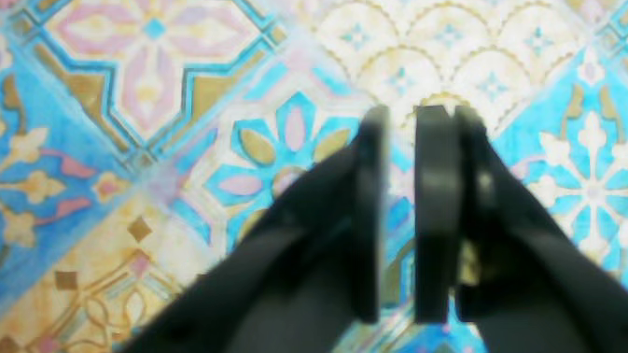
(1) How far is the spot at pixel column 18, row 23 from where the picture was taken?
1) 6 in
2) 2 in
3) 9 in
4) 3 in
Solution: 3
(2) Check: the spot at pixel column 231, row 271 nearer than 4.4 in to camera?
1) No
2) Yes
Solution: 2
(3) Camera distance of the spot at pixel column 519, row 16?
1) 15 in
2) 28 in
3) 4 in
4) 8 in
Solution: 4
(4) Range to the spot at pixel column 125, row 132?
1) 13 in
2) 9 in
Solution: 2
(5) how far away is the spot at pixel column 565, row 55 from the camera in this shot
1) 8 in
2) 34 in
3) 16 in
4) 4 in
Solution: 1
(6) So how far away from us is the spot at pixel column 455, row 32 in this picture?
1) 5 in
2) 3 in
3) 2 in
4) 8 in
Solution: 4
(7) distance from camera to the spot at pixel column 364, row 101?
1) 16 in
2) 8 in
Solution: 2
